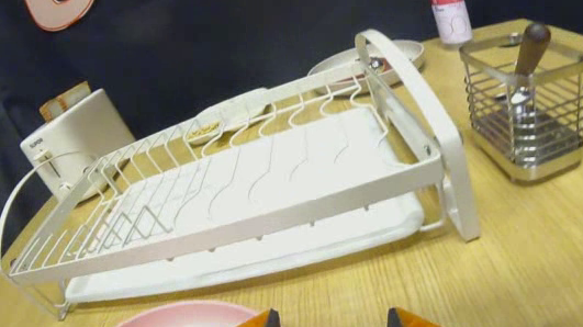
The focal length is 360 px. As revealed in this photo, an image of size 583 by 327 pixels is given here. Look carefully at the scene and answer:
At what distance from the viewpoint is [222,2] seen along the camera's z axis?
66.1 cm

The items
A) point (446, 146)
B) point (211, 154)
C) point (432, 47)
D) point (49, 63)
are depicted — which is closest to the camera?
point (446, 146)

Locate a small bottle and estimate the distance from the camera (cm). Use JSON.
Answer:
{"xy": [448, 0], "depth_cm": 47.5}

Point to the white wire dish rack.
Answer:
[239, 189]

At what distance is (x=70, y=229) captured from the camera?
0.463 metres

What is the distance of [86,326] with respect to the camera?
25.4cm

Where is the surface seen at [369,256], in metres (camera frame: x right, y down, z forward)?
(0.051, 0.071, 0.230)

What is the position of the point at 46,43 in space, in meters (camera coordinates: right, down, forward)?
(-0.636, -0.351, 0.713)

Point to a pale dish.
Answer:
(410, 51)

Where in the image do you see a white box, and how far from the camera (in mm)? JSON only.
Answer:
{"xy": [75, 139], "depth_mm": 491}

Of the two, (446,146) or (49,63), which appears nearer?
(446,146)

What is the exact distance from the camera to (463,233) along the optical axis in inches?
7.87

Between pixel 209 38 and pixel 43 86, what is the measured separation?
509 mm

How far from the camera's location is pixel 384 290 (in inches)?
7.81

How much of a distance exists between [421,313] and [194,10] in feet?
2.406

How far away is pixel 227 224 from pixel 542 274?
185 millimetres

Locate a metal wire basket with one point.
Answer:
[527, 106]

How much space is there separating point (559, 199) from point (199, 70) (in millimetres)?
723

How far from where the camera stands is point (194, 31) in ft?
2.293

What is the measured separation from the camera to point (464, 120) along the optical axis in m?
0.340

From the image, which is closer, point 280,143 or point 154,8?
point 280,143

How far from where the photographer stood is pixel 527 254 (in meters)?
0.176
